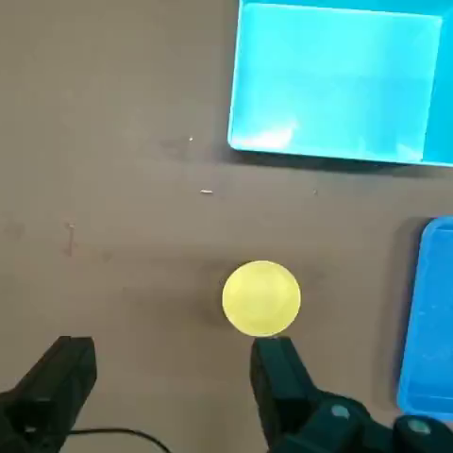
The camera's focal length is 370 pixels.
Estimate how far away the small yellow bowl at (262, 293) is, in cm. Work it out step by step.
Real size ≈ 12.0 cm
Opposite edges: (234, 325), (288, 271)
Size in the image = √((288 - 234)² + (325 - 271)²) = 76 px
Depth = focal length × real size / size in the image = 370 × 12.0 / 76 = 58.4 cm
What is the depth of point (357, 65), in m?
0.553
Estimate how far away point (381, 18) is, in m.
0.544
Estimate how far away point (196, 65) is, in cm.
56.1
